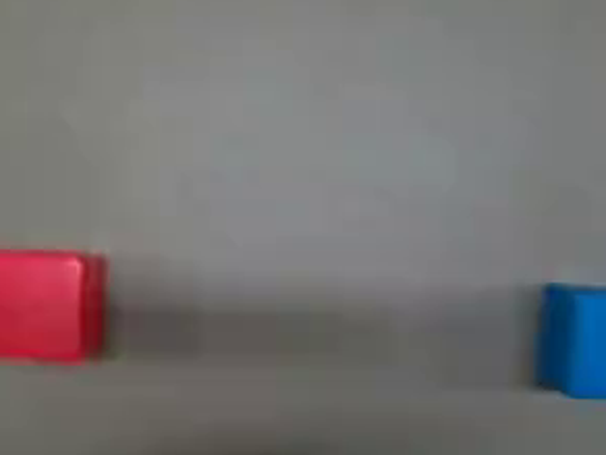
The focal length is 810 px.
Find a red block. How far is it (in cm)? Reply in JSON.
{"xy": [38, 296], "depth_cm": 35.7}
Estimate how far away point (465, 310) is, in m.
0.405
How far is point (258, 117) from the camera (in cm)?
39.1
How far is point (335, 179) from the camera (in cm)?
39.6
